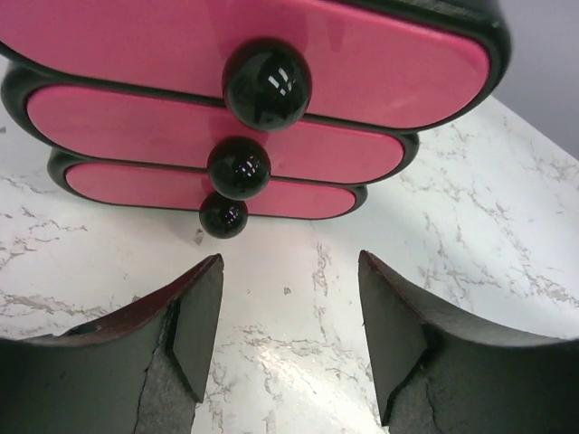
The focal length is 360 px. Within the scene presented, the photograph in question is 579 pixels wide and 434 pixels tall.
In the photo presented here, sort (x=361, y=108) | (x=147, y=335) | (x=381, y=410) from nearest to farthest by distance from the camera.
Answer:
(x=147, y=335) < (x=381, y=410) < (x=361, y=108)

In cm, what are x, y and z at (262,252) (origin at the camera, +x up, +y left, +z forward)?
(-2.5, 2.3, 26.0)

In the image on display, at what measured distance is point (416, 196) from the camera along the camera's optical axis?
0.33 meters

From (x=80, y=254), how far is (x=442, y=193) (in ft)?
0.99

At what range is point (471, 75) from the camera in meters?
0.14

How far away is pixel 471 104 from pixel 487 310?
0.21 meters

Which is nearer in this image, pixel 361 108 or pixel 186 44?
pixel 186 44

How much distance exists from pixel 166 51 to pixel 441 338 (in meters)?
0.12

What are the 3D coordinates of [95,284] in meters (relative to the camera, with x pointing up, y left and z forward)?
(-0.041, 0.124, 0.219)

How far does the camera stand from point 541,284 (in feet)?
1.09

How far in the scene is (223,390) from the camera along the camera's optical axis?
0.717 feet

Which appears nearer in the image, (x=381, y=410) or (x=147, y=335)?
(x=147, y=335)

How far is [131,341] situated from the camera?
0.216 feet

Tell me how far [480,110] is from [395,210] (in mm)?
194

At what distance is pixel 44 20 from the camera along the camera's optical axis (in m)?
0.11

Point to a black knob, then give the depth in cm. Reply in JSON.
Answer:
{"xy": [237, 166], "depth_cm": 16.2}

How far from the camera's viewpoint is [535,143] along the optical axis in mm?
411

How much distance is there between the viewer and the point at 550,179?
0.40 metres
